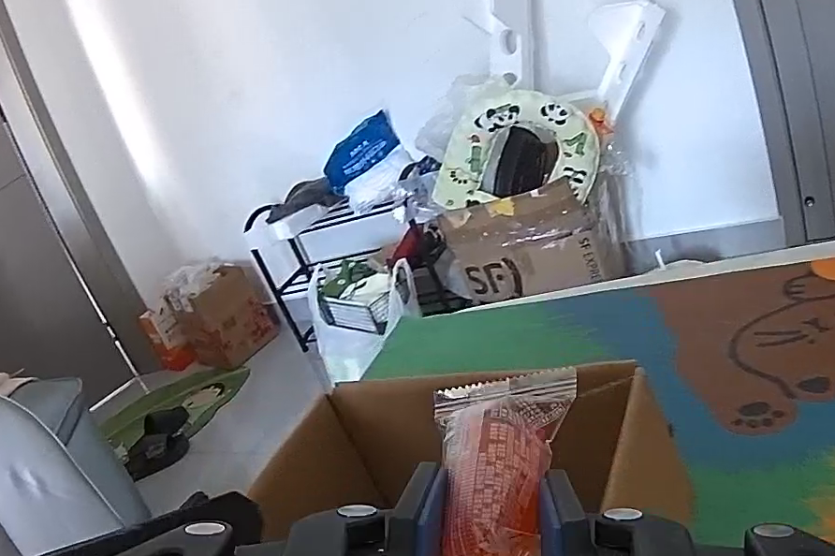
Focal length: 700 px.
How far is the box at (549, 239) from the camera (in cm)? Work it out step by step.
Actual size: about 39.7 cm
Edges: (460, 268), (605, 222)
Apparent size = sqrt((605 - 460)^2 + (268 - 222)^2) = 152 px
Depth = focal length * actual size / apparent size = 700 * 39.7 / 152 = 182.8 cm
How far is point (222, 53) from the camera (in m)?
2.06
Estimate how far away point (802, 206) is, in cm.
181.5
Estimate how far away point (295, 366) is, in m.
2.30
